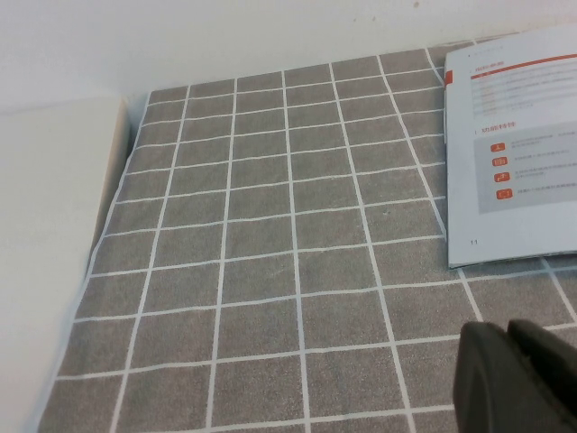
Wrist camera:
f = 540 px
Input: Is the separation between the spot at pixel (x=507, y=121) and the camera under 300 millimeters?
A: No
B: Yes
Output: A
Input: camera to the spot at pixel (x=428, y=62) distance pls
A: 4843 millimeters
B: 1179 millimeters
C: 582 millimeters
D: 2390 millimeters
Output: C
Input: Checking: how far is the spot at pixel (x=60, y=319) from my camera right now?
A: 360 millimeters
B: 221 millimeters
Output: A
Input: Determine whether the spot at pixel (x=52, y=55) is located at a distance greater than 400 millimeters from the camera.
A: Yes
B: No
Output: A
Input: Please tell me the depth of the spot at pixel (x=562, y=416) as seen from the camera.
A: 41 millimeters
B: 140 millimeters
C: 76 millimeters
D: 23 millimeters
Output: C
Input: How far does the camera sit from the spot at pixel (x=360, y=244)?
A: 1996 millimeters
B: 658 millimeters
C: 378 millimeters
D: 1146 millimeters
Output: C
Input: What's the distance to the spot at pixel (x=475, y=400) from the camera position?
A: 242 millimeters
B: 97 millimeters
C: 153 millimeters
D: 61 millimeters
Output: B
Input: Roughly how far is the spot at pixel (x=562, y=416) from the spot at pixel (x=507, y=121) in the actual scene?
A: 181 millimeters
B: 394 millimeters
C: 1876 millimeters
D: 860 millimeters
Output: B
